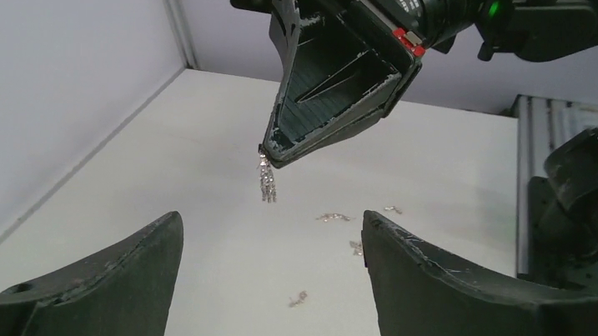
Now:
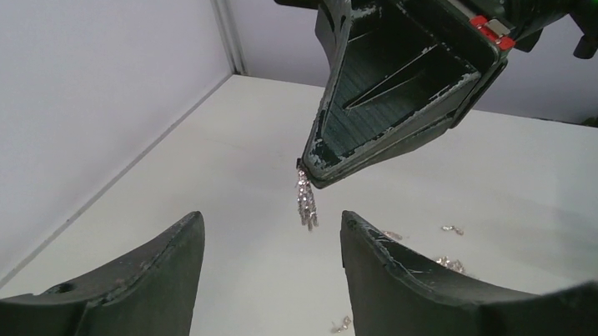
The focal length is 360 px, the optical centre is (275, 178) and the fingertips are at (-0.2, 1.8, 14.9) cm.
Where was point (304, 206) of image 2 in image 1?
[265, 183]
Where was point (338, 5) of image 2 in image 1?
[288, 14]
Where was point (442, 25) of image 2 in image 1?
[371, 34]
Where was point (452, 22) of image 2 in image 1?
[379, 33]
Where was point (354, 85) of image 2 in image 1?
[303, 82]
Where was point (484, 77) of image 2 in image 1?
[404, 77]
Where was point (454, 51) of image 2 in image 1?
[381, 56]
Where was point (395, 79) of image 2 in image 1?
[336, 78]
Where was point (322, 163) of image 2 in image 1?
[279, 147]
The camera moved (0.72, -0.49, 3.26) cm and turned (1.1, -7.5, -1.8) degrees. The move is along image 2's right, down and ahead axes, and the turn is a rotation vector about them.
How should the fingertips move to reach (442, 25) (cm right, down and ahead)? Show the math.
In image 1: (371, 34)
Lens distortion: small
Without the rotation = (371, 34) rotated by (-1.1, 7.5, 1.8) degrees = (427, 40)
Parallax in x = 427 − 442 = -15 px
Pixels from centre = 427 − 275 = 152 px
Depth = (focal length × move right − pixels from centre × move ahead) ÷ parallax = (360 × 0.72 − 152 × 3.26) ÷ (-15) = (259.2 − 495.52) ÷ (-15) = -236.32 ÷ (-15) = 15.8 cm
Right of the camera = (x − centre x) × depth ÷ focal length = (442 − 275) × 15.8 ÷ 360 = 7.3 cm
Down from the camera = (y − centre y) × depth ÷ focal length = (25 − 178) × 15.8 ÷ 360 = -6.7 cm
Offset = (right, down, depth) − fingertips = (7.3, -6.7, 15.8) − (-0.2, 1.8, 14.9) = (7.5, -8.5, 0.9) cm
Between the fingers? no
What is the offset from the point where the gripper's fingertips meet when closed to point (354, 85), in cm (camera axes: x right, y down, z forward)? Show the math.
In image 1: (303, 82)
Lens distortion: small
Without the rotation = (303, 82) rotated by (-1.1, 7.5, 1.8) degrees = (354, 89)
Parallax in y = 89 − 85 = 4 px, too small to triangulate
Depth by eye ≈ 15.8 cm
Right of the camera = (x − centre x) × depth ÷ focal length = (354 − 275) × 15.8 ÷ 360 = 3.5 cm
Down from the camera = (y − centre y) × depth ÷ focal length = (85 − 178) × 15.8 ÷ 360 = -4.1 cm
Offset = (right, down, depth) − fingertips = (3.5, -4.1, 15.8) − (-0.2, 1.8, 14.9) = (3.7, -5.9, 0.9) cm
Between the fingers? no
